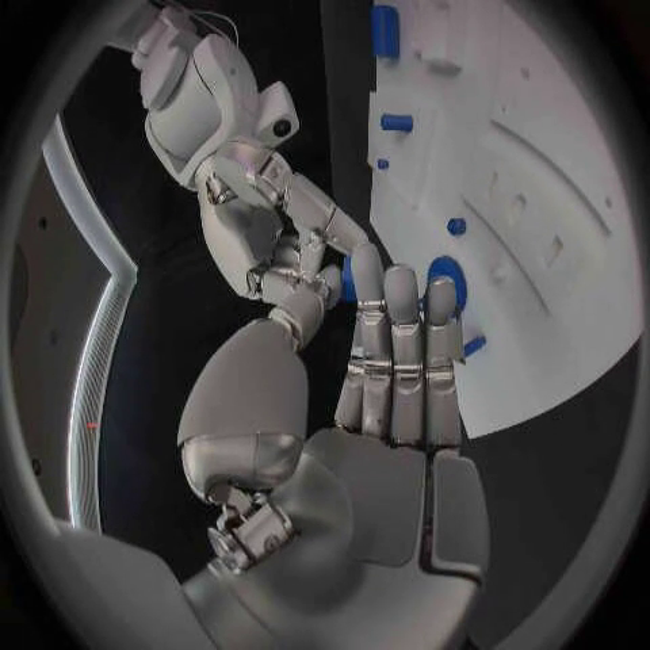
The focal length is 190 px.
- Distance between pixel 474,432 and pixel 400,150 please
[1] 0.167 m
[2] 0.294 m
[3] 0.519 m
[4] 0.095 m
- 2
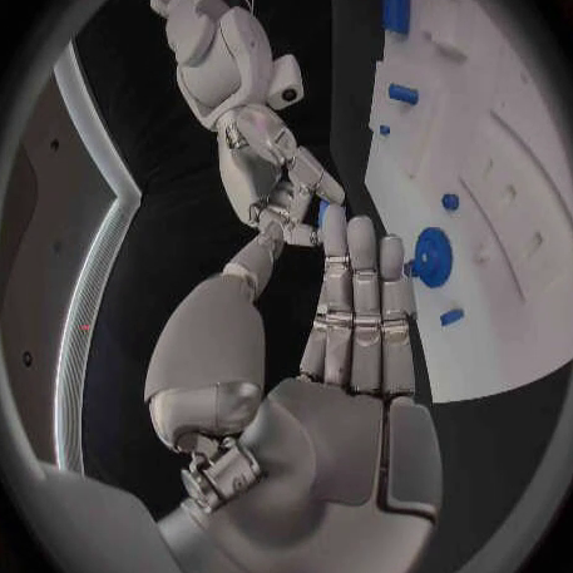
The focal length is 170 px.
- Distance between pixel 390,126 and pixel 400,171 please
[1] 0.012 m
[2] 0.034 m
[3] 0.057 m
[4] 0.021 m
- 3
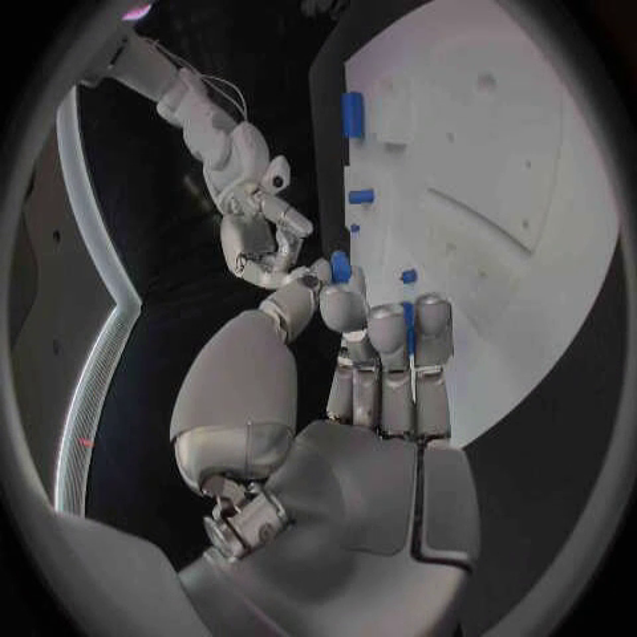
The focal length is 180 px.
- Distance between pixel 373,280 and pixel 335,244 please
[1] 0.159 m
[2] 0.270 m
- 2
